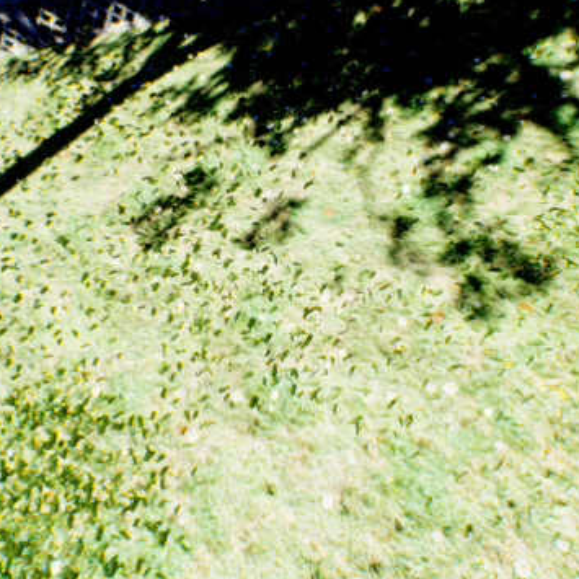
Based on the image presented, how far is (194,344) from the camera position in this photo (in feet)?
16.3

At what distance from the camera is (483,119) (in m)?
5.36

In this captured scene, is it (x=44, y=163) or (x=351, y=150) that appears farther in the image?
(x=44, y=163)

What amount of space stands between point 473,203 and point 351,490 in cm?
276

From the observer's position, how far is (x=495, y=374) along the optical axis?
4.08 metres

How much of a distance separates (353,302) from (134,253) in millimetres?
2601

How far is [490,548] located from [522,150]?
3465 millimetres

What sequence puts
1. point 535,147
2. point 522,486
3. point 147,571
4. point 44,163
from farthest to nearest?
point 44,163 → point 535,147 → point 147,571 → point 522,486

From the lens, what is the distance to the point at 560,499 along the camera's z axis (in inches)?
141

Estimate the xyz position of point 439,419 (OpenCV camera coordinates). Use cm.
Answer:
(112, 94, 404)

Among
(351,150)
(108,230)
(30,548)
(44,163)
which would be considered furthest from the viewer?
(44,163)

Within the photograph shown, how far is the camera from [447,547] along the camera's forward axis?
143 inches

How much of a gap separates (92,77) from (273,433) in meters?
6.67

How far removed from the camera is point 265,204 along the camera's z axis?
5.62 metres

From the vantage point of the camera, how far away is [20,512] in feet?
15.0

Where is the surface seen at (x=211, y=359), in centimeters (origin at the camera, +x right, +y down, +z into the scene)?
(-70, 60, 480)

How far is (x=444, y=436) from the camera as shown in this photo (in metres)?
3.97

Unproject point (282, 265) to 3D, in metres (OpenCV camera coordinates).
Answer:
(-0.06, -0.27, 5.15)

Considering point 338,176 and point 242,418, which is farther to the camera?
point 338,176

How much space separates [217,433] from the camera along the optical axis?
14.7ft

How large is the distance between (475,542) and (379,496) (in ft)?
2.18

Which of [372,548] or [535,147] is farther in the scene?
[535,147]

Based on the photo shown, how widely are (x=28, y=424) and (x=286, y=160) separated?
12.2 feet
